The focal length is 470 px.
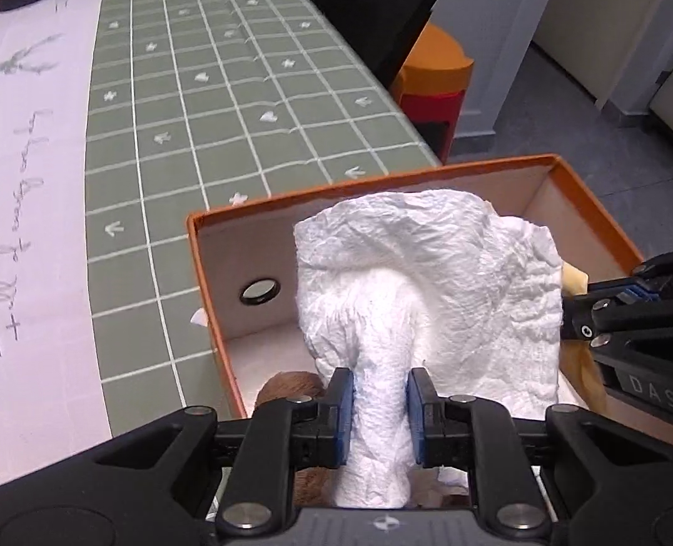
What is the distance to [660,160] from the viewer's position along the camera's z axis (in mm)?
1890

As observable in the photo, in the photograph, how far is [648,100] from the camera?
192.6 cm

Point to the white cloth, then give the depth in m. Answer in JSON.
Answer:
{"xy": [434, 277], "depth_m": 0.162}

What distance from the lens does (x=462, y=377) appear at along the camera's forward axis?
0.163 m

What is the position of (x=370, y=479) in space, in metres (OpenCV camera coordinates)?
(0.010, 0.066, 0.138)

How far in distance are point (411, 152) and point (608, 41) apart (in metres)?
2.240

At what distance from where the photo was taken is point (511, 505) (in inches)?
2.34

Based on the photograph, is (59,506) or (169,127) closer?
(59,506)

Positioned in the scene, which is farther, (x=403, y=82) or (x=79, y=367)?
(x=403, y=82)

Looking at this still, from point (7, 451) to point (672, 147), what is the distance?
2805 millimetres

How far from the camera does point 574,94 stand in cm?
211.7

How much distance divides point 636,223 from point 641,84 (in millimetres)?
850

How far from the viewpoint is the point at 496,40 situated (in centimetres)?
125.0

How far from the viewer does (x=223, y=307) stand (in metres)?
0.250

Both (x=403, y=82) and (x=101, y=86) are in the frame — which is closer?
(x=101, y=86)

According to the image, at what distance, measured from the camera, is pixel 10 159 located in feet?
1.152

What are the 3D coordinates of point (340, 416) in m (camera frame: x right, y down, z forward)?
(0.001, 0.036, 0.112)

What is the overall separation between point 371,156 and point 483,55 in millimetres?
1136
